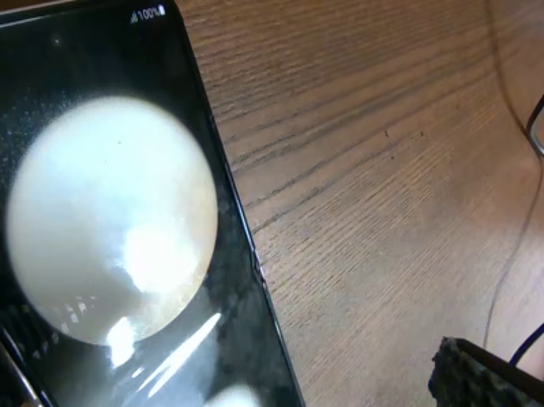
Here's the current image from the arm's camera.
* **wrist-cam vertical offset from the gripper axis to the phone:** 5.2 centimetres up.
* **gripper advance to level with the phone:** 0.8 centimetres.
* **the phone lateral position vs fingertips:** 3.6 centimetres left.
